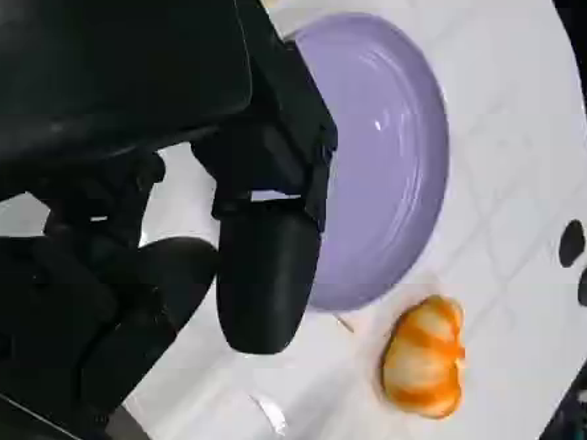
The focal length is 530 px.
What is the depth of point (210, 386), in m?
0.34
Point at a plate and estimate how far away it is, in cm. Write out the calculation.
Location: (375, 78)
Endpoints: (366, 15), (384, 292)
Apparent size = √((384 - 366)² + (292 - 15)²) = 278 px
Physical size ≈ 19.3 cm
Distance from the camera = focal length · physical size / apparent size = 530 · 19.3 / 278 = 36.8 cm
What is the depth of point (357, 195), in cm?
38.3
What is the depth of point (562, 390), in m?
0.66
